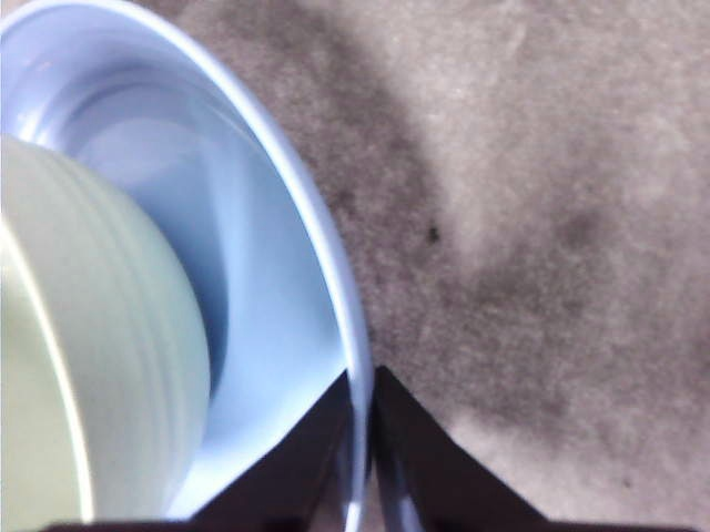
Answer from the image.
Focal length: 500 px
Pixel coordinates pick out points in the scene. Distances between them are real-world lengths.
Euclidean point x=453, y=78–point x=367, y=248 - 4.4 cm.
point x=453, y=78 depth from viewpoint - 10.7 cm.
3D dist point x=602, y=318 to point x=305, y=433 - 6.0 cm.
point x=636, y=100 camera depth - 8.9 cm.
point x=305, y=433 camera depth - 8.9 cm.
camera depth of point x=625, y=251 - 9.3 cm.
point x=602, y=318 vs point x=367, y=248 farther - Point x=367, y=248.
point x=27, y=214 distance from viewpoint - 9.6 cm.
